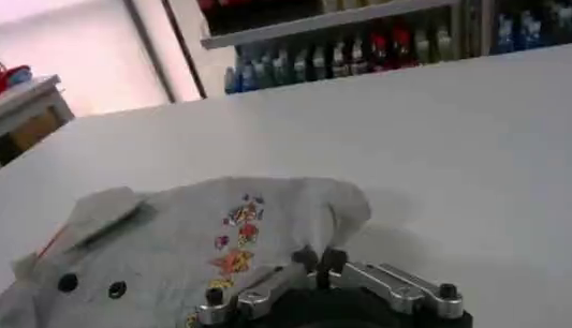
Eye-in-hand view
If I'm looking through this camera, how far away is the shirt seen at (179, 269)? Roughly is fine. It's roughly 11 inches from the lens.
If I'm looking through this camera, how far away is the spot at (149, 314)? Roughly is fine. It's roughly 9 inches from the lens.
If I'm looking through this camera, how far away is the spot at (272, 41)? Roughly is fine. It's roughly 60 inches from the lens.
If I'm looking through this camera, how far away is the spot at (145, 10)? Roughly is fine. It's roughly 80 inches from the lens.
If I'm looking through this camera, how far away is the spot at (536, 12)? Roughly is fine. It's roughly 45 inches from the lens.
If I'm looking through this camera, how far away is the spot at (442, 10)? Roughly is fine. It's roughly 50 inches from the lens.
